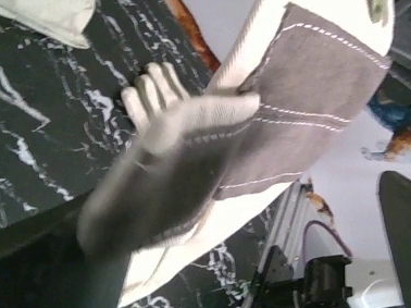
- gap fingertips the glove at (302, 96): 3.5 centimetres
